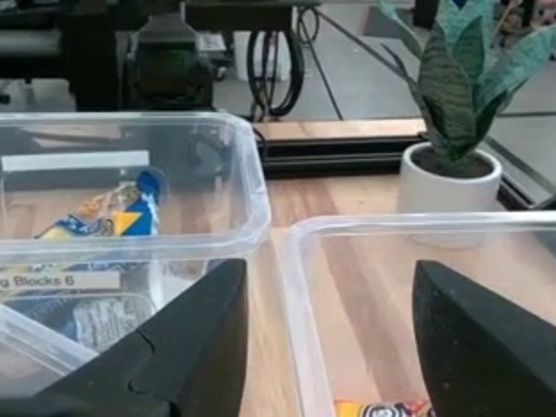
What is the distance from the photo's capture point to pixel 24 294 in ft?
0.979

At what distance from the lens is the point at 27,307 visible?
0.306 m

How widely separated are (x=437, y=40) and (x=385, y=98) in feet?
9.355

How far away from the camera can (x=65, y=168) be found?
0.438 m

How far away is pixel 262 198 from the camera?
327 mm

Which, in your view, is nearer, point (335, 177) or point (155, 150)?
point (155, 150)

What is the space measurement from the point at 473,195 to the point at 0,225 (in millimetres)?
407

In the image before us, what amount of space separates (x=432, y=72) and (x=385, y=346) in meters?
0.255

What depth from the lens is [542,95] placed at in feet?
11.726

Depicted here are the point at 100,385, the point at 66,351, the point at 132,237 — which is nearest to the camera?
the point at 100,385

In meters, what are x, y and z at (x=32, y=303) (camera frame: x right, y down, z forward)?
(-0.130, 0.050, 0.304)

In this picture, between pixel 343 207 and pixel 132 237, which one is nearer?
pixel 132 237

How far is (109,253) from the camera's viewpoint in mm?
281

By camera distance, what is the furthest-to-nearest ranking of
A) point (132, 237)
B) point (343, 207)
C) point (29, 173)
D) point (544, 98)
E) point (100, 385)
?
point (544, 98) → point (343, 207) → point (29, 173) → point (132, 237) → point (100, 385)

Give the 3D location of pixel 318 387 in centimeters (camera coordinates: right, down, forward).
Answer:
(1.5, 6.5, 21.0)

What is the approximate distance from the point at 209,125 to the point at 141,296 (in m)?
0.171

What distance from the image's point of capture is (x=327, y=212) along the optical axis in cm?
60.9

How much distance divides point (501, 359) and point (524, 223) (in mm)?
275

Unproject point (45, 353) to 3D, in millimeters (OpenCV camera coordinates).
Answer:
(-91, 57, 226)

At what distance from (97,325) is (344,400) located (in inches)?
5.68

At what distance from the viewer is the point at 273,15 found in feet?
3.302

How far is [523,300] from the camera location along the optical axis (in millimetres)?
353

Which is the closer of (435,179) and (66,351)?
(66,351)
